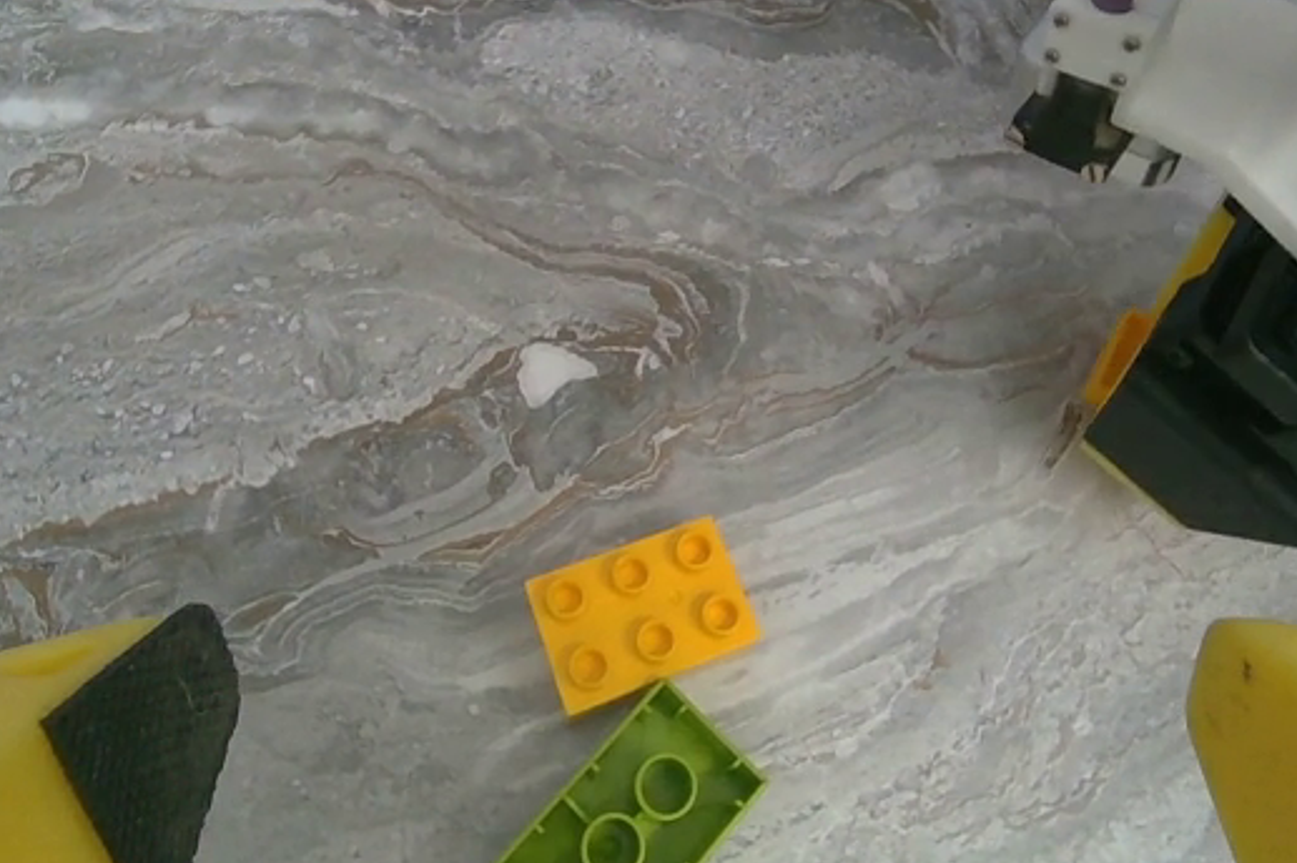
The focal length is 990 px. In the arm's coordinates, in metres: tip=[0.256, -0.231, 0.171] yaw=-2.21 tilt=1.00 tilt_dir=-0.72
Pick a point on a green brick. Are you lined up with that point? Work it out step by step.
Green brick: at (618, 821)
Where the gripper would land if lowered straight down: (623, 805)
Gap right in the image ≈ -0.001 m
Gap up in the image ≈ -0.003 m
Image right, in the arm's axes = (cos(yaw), sin(yaw)) = (cos(-2.21), sin(-2.21)) = (-0.597, -0.803)
Image up, in the arm's axes = (-sin(yaw), cos(yaw)) = (0.803, -0.597)
Move = gap right * image right + gap up * image up = -0.001 * (-0.597, -0.803) + (-0.003) * (0.803, -0.597) = (-0.002, 0.003) m
Goal = tip + move = (0.256, -0.231) + (-0.002, 0.003) = (0.254, -0.228) m
Length of the move = sqrt((-0.002)^2 + 0.003^2) = 0.004 m
Lined up (within 0.02 m)? 0.004 < 0.02, so yes
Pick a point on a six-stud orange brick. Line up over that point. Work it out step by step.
Six-stud orange brick: at (640, 613)
Where the gripper would land if lowered straight down: (623, 805)
Gap right in the image ≈ 0.002 m
Gap up in the image ≈ 0.040 m
Image right, in the arm's axes = (cos(yaw), sin(yaw)) = (cos(-2.21), sin(-2.21)) = (-0.597, -0.803)
Image up, in the arm's axes = (-sin(yaw), cos(yaw)) = (0.803, -0.597)
Move = gap right * image right + gap up * image up = 0.002 * (-0.597, -0.803) + 0.040 * (0.803, -0.597) = (0.031, -0.025) m
Goal = tip + move = (0.256, -0.231) + (0.031, -0.025) = (0.287, -0.256) m
Length of the move = sqrt(0.031^2 + (-0.025)^2) = 0.040 m
Lined up before moving (within 0.02 m)? 0.040 >= 0.02, so no
